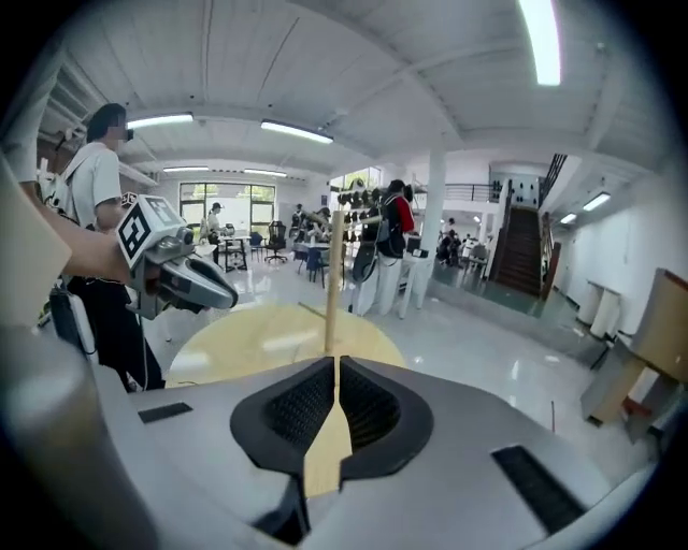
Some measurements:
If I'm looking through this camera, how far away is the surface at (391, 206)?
1618 millimetres or so.
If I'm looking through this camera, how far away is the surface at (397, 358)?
397 millimetres or so.
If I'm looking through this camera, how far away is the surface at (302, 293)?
2664 millimetres or so.
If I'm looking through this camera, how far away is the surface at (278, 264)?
4212 millimetres or so.
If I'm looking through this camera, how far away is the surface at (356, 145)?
2909 millimetres or so.
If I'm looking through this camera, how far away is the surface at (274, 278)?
3216 millimetres or so.
